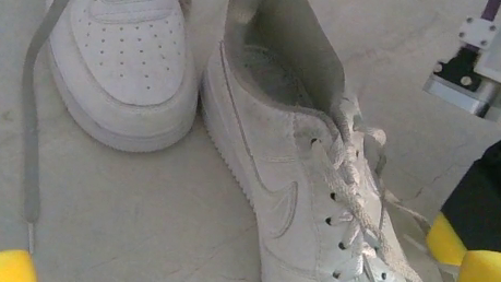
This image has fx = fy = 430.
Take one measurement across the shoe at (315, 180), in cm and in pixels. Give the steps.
Physical span ≈ 7.9 cm
Edges: (250, 199), (379, 163)
Apparent span = √((379 − 250)² + (199 − 163)²) = 134 px
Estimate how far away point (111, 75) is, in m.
0.261
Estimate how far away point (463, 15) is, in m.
0.442
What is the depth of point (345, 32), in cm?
39.4
